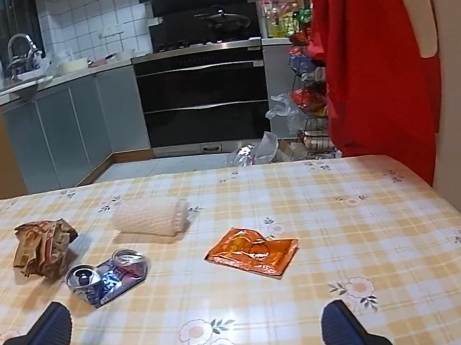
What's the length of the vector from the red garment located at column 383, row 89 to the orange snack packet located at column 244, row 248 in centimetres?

50.0 cm

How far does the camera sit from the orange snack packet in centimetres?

46.1 cm

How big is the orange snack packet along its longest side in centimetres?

11.3 cm

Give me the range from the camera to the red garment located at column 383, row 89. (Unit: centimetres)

58.1 cm

